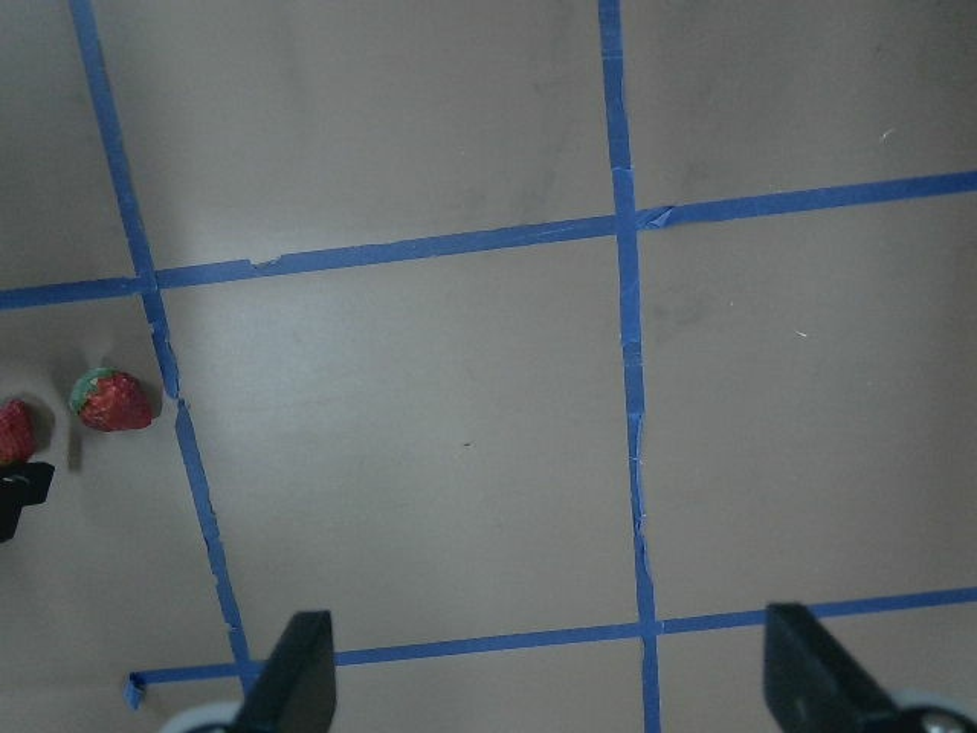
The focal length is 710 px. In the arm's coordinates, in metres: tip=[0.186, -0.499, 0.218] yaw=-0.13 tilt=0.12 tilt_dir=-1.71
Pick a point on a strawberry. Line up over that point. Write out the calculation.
Strawberry: at (110, 403)
Spot straight below the gripper: (517, 386)
Error right in the picture ≈ -0.200 m
Error up in the picture ≈ 0.003 m
Picture right, in the arm's axes = (cos(yaw), sin(yaw)) = (cos(-0.13), sin(-0.13)) = (0.992, -0.130)
Picture up, in the arm's axes = (-sin(yaw), cos(yaw)) = (0.130, 0.992)
Move = error right × picture right + error up × picture up = -0.200 × (0.992, -0.130) + 0.003 × (0.130, 0.992) = (-0.198, 0.029) m
New position = tip + move = (0.186, -0.499) + (-0.198, 0.029) = (-0.012, -0.470) m
Distance to move = √((-0.198)² + 0.029²) = 0.200 m
Lined up already (within 0.02 m)? 0.200 ≥ 0.02, so no
